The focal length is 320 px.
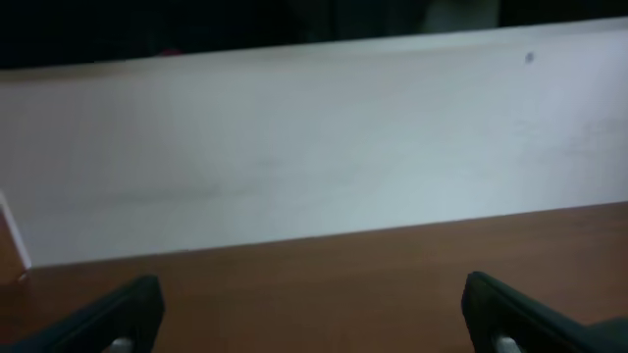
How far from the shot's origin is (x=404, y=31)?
2.028 ft

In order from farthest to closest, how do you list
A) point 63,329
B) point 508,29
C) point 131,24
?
point 508,29, point 131,24, point 63,329

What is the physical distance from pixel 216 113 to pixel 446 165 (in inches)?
18.96

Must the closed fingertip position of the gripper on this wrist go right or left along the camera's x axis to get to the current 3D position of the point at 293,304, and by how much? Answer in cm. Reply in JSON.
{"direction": "left", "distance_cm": 3.2}

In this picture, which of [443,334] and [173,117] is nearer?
[443,334]

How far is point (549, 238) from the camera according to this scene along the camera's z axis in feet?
2.002

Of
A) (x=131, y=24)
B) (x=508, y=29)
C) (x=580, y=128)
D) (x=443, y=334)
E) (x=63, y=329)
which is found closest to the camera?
(x=63, y=329)

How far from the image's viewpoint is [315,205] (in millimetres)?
676

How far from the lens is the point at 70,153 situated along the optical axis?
0.596 m

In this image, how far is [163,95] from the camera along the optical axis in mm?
585

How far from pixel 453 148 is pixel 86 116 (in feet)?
2.351

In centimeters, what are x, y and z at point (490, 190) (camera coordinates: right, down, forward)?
(38.5, 2.9, 69.9)

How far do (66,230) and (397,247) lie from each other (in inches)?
26.31

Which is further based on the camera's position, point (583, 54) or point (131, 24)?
point (583, 54)

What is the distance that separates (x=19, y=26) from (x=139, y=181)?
0.334 metres

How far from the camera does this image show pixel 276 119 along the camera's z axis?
0.618 m

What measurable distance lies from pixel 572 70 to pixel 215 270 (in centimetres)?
80.6

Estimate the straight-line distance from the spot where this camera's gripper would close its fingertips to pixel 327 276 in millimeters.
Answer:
480

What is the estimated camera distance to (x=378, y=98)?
623 millimetres

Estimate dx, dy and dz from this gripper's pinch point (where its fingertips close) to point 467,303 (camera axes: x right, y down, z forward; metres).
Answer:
(0.046, 0.004, -0.001)

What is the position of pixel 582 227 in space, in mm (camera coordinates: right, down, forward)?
(538, 102, 636)

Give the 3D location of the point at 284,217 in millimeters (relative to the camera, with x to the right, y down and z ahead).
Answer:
(-67, 84, 678)

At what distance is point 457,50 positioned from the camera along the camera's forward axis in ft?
1.998

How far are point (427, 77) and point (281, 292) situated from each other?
48.1 centimetres

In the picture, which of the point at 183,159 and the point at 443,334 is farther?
the point at 183,159

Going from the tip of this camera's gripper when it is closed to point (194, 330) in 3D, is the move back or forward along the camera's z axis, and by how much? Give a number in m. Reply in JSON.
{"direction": "forward", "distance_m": 0.354}

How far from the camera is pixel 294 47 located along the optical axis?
23.18 inches
